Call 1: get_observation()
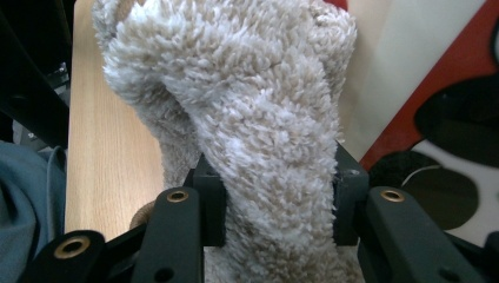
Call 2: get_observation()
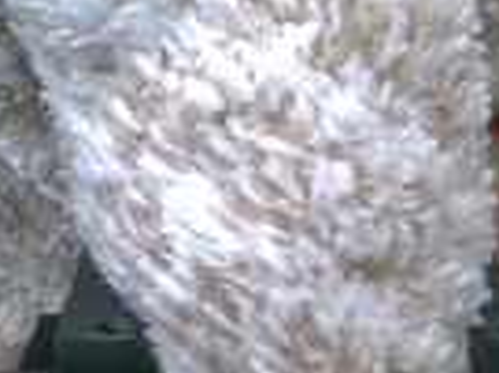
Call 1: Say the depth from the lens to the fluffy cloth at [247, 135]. The camera is 7.5 cm from the fluffy cloth at [247, 135].
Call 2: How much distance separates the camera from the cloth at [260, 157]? Estimated at 7.4 cm.
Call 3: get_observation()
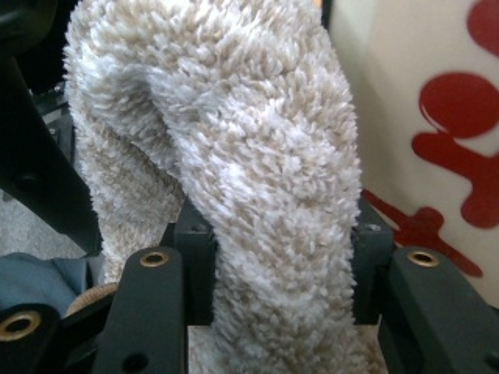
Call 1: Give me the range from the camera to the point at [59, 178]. It's about 22.0 cm away.
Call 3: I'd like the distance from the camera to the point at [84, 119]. Estimated at 9.6 cm.
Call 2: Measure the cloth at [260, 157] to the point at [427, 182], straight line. Just about 1.6 cm.
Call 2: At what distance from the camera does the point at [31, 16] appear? Roughly 7.8 cm.
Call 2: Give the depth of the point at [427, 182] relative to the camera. Around 7.6 cm.
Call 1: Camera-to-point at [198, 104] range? That's 8.0 cm.
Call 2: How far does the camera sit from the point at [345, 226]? The camera is 7.4 cm from the point at [345, 226].
